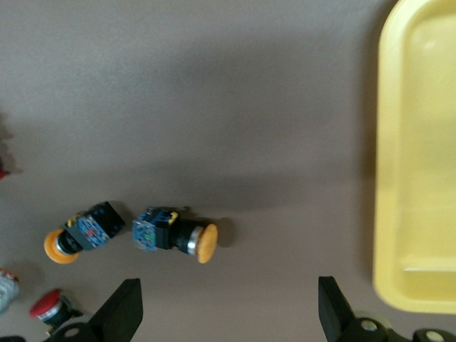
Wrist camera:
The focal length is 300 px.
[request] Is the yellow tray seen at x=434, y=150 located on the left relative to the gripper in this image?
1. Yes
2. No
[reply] 2
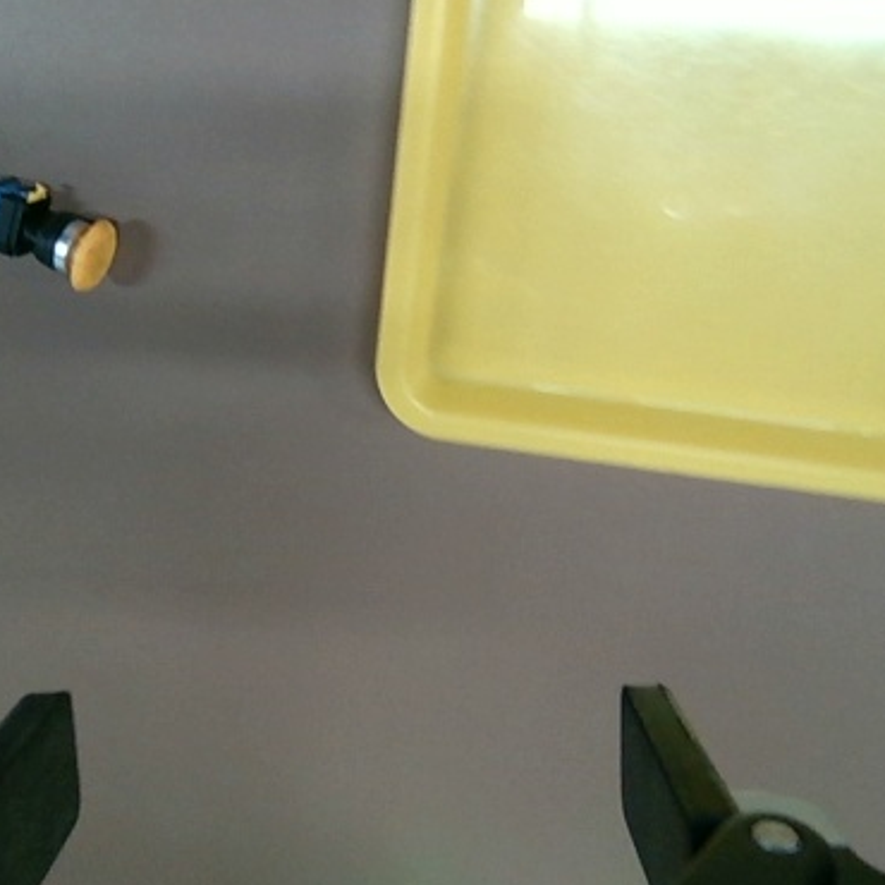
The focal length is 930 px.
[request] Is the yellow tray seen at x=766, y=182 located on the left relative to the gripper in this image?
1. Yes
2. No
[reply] 2
